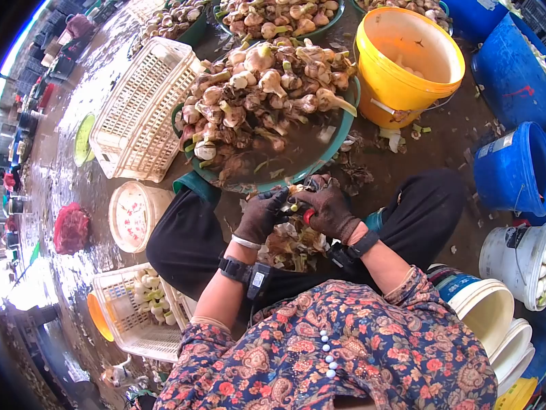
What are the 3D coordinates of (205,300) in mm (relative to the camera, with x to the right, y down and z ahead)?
(-123, 167, 333)

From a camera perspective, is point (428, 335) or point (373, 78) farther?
point (373, 78)

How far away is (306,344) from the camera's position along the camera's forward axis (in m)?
0.193

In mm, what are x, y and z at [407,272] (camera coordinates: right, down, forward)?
(233, 119, 299)

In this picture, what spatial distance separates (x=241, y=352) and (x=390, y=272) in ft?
0.918

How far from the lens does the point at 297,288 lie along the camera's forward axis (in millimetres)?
412

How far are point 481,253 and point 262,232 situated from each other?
0.898 metres

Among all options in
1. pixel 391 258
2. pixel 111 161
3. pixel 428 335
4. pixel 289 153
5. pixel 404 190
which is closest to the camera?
pixel 428 335

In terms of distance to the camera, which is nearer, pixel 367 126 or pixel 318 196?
pixel 318 196

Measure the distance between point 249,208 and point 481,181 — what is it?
68.3cm

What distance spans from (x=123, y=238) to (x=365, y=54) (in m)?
1.006

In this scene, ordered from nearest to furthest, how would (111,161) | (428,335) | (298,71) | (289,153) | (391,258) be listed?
(428,335)
(391,258)
(298,71)
(289,153)
(111,161)

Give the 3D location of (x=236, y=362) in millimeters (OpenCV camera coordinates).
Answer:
(-43, 166, 175)

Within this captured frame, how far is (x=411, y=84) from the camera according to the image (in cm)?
33.8

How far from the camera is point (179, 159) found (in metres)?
0.836

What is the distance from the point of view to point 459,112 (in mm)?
561

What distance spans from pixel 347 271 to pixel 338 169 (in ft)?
1.378

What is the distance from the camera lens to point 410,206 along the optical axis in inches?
14.34

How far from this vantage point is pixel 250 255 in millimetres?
375

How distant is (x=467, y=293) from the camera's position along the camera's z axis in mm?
328

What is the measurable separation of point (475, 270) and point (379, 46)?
0.971 metres

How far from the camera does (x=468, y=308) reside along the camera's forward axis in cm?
27.0

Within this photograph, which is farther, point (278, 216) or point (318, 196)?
point (278, 216)
